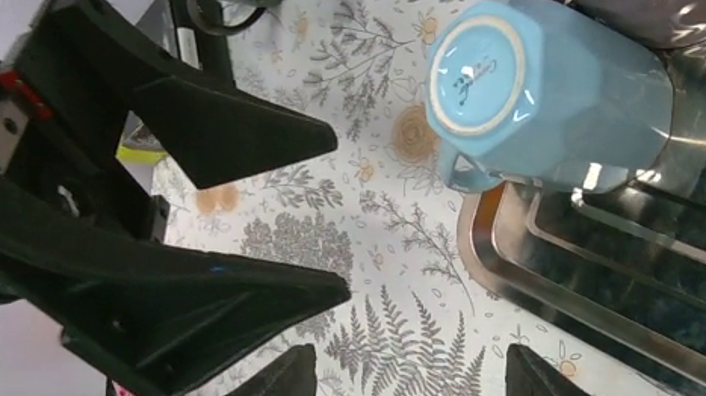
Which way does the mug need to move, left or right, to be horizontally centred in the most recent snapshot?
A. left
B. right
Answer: A.
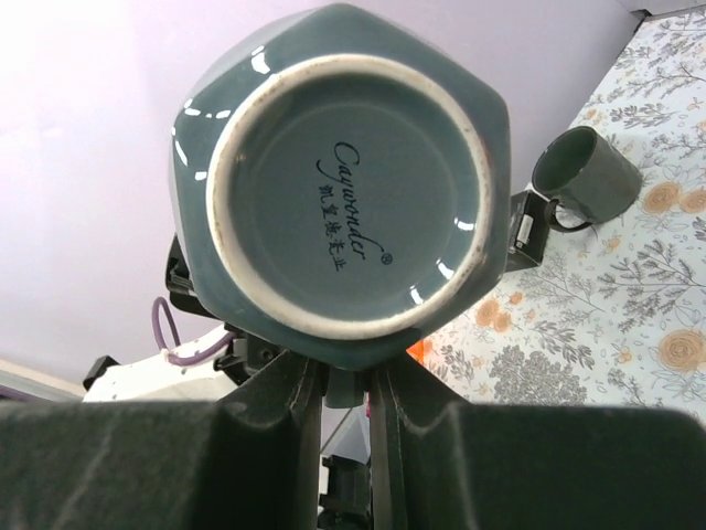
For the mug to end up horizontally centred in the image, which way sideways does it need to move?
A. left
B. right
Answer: A.
